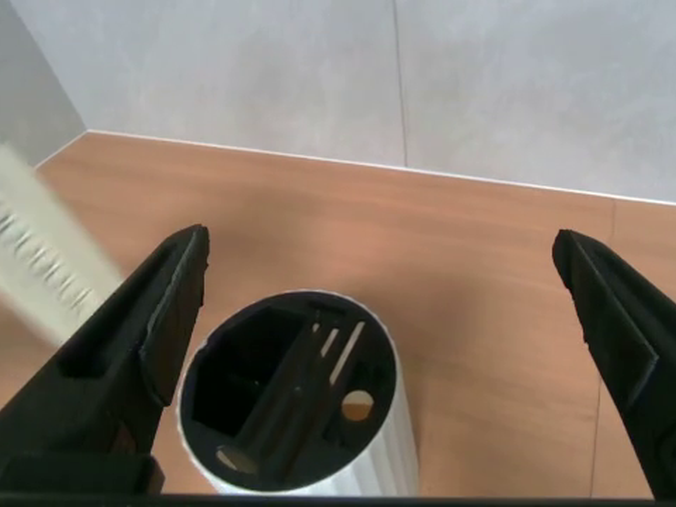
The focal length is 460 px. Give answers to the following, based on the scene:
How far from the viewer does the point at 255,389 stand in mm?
311

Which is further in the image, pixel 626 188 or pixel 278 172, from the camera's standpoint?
pixel 278 172

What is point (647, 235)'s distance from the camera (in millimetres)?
632

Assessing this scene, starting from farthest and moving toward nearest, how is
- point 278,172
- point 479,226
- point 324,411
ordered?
point 278,172, point 479,226, point 324,411

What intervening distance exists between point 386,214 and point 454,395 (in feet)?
1.09

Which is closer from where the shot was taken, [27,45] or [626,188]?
[626,188]

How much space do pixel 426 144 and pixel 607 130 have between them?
0.27 metres

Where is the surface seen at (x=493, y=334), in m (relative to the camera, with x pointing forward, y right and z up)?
(0.548, 0.186, -0.097)

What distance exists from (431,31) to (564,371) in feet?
1.55

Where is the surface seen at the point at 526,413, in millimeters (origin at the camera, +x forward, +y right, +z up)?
(475, 196, -167)

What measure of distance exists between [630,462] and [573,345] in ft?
0.44

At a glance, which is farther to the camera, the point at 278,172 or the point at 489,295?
the point at 278,172

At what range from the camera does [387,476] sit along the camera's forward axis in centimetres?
29.4

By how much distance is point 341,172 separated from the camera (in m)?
0.85

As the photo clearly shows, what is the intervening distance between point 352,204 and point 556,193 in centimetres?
31.9

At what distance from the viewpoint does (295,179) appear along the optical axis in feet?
2.83

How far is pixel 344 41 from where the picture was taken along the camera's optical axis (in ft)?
2.28

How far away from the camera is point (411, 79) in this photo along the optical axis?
0.69 meters

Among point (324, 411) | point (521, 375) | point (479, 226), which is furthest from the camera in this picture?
point (479, 226)

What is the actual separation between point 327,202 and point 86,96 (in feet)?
2.09

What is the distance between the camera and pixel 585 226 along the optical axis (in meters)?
0.64

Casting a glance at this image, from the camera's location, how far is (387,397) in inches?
11.34

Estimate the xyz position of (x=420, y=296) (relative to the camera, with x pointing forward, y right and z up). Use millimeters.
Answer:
(607, 108, -57)
